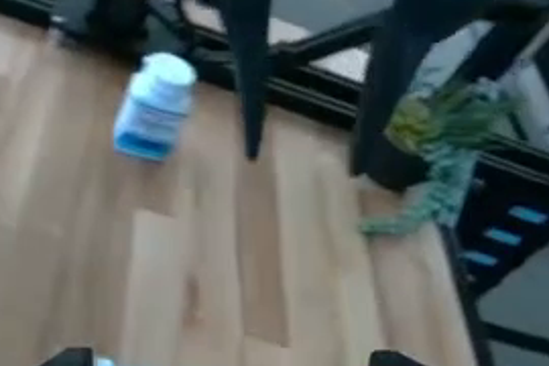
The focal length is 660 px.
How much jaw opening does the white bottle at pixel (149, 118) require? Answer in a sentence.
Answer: It measures about 0.052 m.
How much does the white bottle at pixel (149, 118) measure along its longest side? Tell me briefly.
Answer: Estimated 0.089 m.
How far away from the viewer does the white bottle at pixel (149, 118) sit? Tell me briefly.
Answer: Around 0.546 m.
